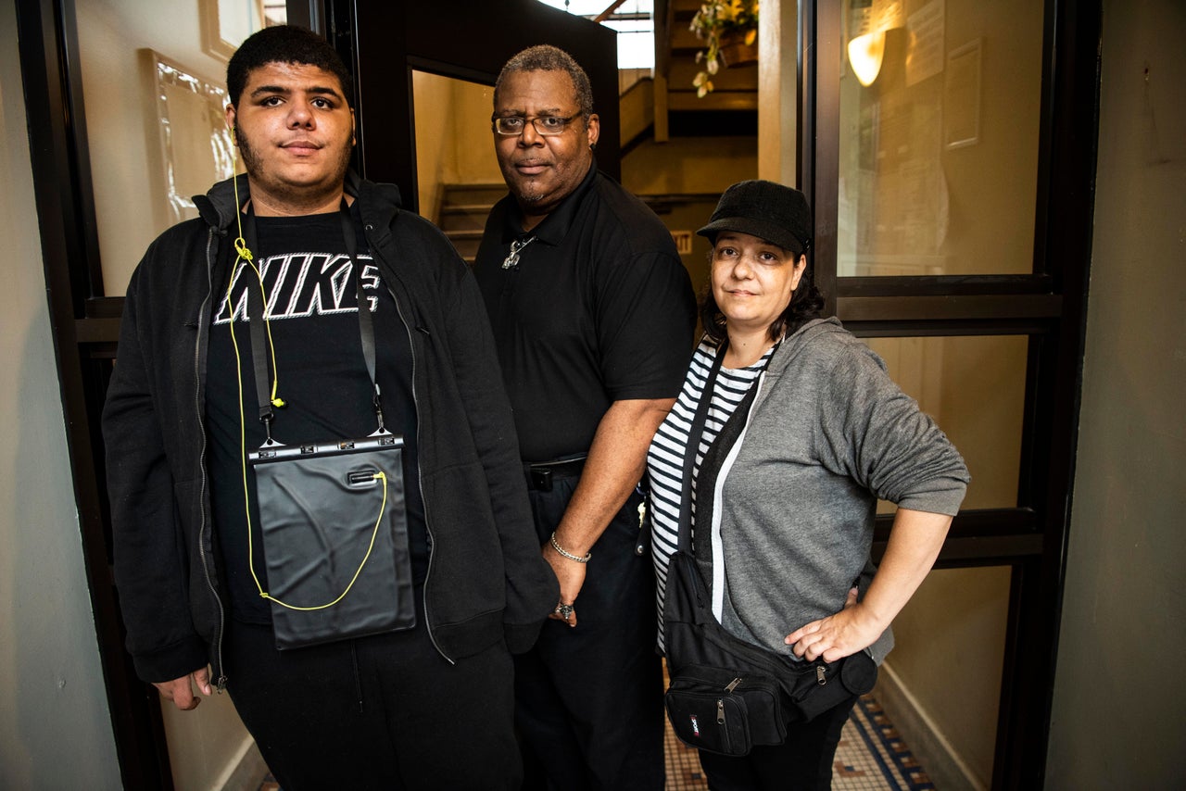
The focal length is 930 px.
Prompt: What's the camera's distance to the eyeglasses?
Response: Its depth is about 1.60 m.

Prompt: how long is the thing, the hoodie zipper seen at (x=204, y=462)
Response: It measures roughly 0.64 m.

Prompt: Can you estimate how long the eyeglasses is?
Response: Best guess, 0.15 m.

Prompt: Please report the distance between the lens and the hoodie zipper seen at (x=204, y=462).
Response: Around 1.28 m.

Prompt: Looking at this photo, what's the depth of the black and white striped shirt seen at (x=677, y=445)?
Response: 1.47 m, roughly.

